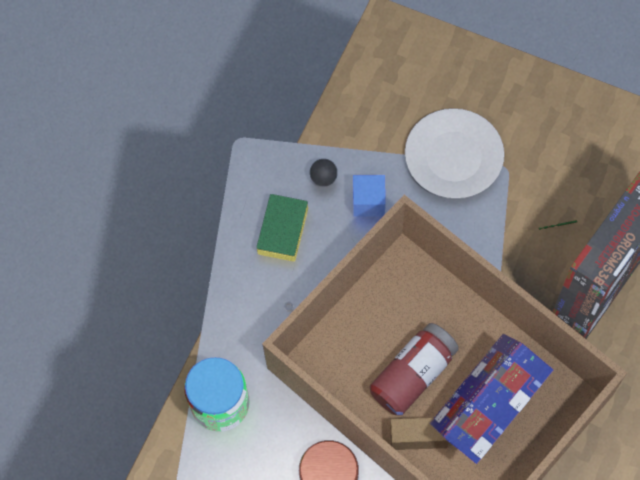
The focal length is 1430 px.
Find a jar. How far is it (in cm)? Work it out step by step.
Location: (414, 369)
Endpoints: (381, 405), (447, 332)
Apparent span = √((447 − 381)² + (405 − 332)²) = 98 px
True span ≈ 14.0 cm
Distance = focal length × true span ÷ apparent span = 1430 × 14.0 ÷ 98 = 204.3 cm
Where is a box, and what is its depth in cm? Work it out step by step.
Location: (415, 434)
Endpoints: (391, 434), (438, 433)
Apparent span = √((438 − 391)² + (434 − 433)²) = 47 px
True span ≈ 6.5 cm
Distance = focal length × true span ÷ apparent span = 1430 × 6.5 ÷ 47 = 197.8 cm
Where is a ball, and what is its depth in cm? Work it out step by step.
Location: (323, 172)
Endpoints: (324, 158), (324, 186)
Apparent span = 186 − 158 = 28 px
True span ≈ 4.2 cm
Distance = focal length × true span ÷ apparent span = 1430 × 4.2 ÷ 28 = 214.5 cm
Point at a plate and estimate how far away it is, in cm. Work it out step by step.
Location: (454, 153)
Endpoints: (405, 153), (503, 153)
Apparent span = 503 − 405 = 98 px
True span ≈ 15.0 cm
Distance = focal length × true span ÷ apparent span = 1430 × 15.0 ÷ 98 = 218.9 cm
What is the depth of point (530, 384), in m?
1.90
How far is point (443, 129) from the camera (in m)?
2.21
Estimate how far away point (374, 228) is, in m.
2.03
